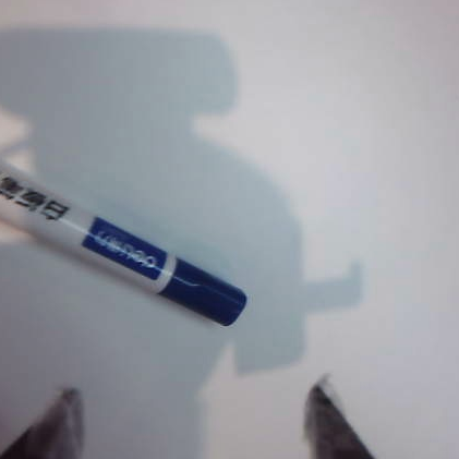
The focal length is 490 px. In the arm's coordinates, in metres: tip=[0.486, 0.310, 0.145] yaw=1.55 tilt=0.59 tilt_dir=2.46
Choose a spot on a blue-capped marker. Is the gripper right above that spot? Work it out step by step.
Blue-capped marker: pixel (75, 222)
Spot straight below the gripper: (130, 283)
Error right in the picture: about -0.017 m
Error up in the picture: about 0.022 m
Picture right, in the arm's axes = (cos(yaw), sin(yaw)) = (cos(1.55), sin(1.55)) = (0.021, 1.000)
Picture up, in the arm's axes = (-sin(yaw), cos(yaw)) = (-1.000, 0.021)
Move = error right * picture right + error up * picture up = -0.017 * (0.021, 1.000) + 0.022 * (-1.000, 0.021) = (-0.022, -0.017) m
Goal = tip + move = (0.486, 0.310) + (-0.022, -0.017) = (0.464, 0.293) m
Length of the move = sqrt((-0.022)^2 + (-0.017)^2) = 0.028 m
Lined up (within 0.02 m)? 0.028 >= 0.02, so no
